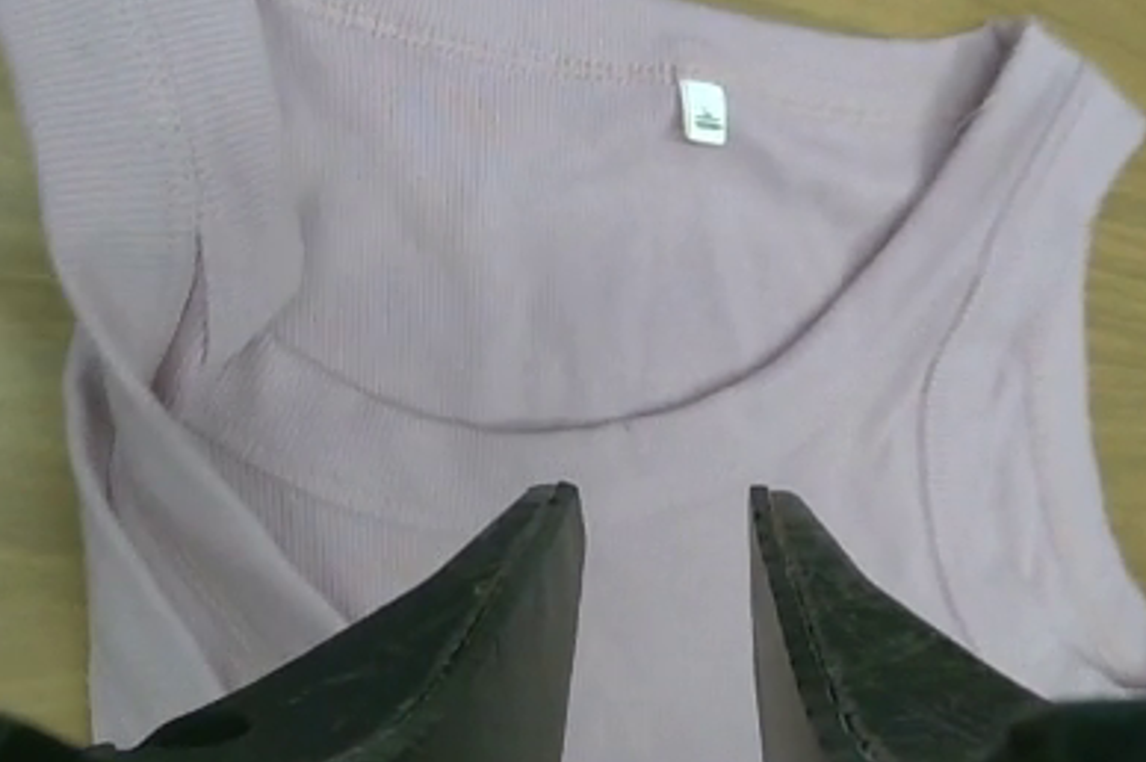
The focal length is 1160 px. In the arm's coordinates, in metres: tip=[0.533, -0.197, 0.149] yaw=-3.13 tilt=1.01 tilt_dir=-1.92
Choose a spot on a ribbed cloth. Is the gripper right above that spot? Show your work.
Ribbed cloth: at (400, 252)
Where the gripper would land: (416, 471)
Error right in the picture ≈ -0.004 m
Error up in the picture ≈ 0.048 m
Picture right, in the arm's axes = (cos(yaw), sin(yaw)) = (cos(-3.13), sin(-3.13)) = (-1.000, -0.012)
Picture up, in the arm's axes = (-sin(yaw), cos(yaw)) = (0.012, -1.000)
Move = error right · picture right + error up · picture up = -0.004 · (-1.000, -0.012) + 0.048 · (0.012, -1.000) = (0.005, -0.048) m
Goal = tip + move = (0.533, -0.197) + (0.005, -0.048) = (0.538, -0.245) m
Length of the move = √(0.005² + (-0.048)²) = 0.048 m
Lined up (within 0.02 m)? 0.048 ≥ 0.02, so no
